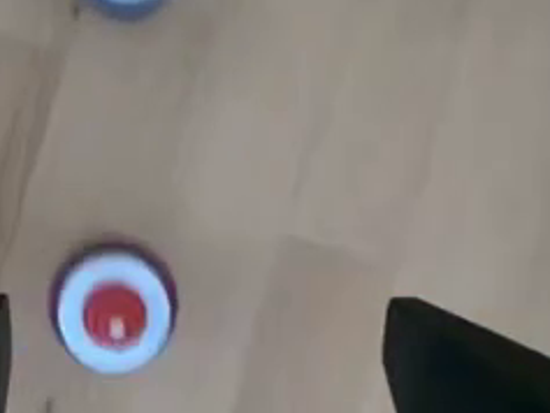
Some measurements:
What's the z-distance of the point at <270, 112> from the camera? approximately 283 millimeters
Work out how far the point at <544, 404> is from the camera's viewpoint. approximately 78 millimeters
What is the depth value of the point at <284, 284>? approximately 283 millimeters
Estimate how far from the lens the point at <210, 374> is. approximately 276 millimeters
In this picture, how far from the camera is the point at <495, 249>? approximately 302 millimeters
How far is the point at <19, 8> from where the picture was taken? approximately 263 millimeters
